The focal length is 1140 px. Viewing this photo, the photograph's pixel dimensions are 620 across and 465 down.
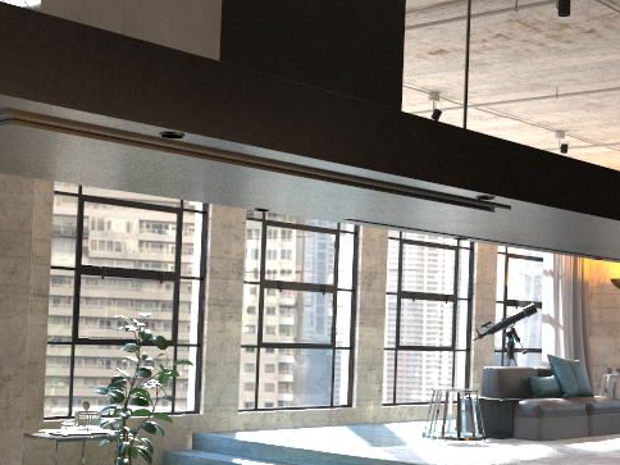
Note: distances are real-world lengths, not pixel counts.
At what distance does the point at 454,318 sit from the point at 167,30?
489 inches

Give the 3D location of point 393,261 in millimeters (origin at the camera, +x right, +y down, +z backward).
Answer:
(948, 336, -12867)

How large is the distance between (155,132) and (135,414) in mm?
8194

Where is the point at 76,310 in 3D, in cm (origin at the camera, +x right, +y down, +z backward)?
(-198, 66, -956)

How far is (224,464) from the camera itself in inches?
378

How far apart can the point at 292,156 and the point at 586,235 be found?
1.14 m

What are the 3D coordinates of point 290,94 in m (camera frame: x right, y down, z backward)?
(-0.02, -0.17, -1.42)

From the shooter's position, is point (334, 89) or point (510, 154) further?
point (510, 154)

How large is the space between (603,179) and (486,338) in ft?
40.3

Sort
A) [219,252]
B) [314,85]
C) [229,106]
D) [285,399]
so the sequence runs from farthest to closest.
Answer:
[285,399] → [219,252] → [314,85] → [229,106]

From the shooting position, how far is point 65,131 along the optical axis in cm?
128

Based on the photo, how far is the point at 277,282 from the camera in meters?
11.4

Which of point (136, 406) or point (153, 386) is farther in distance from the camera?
point (136, 406)

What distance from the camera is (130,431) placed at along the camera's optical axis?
898 centimetres

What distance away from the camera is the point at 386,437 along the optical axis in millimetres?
10761

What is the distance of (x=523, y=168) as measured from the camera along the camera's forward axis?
5.99 feet

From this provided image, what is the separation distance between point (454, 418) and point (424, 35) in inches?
248

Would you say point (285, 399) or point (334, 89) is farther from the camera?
point (285, 399)

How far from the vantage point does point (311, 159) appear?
1.46 m

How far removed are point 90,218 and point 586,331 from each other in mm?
8251

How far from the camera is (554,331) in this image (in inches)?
590

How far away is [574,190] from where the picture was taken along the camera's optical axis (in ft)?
6.40

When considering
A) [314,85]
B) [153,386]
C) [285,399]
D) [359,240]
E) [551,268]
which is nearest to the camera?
[314,85]
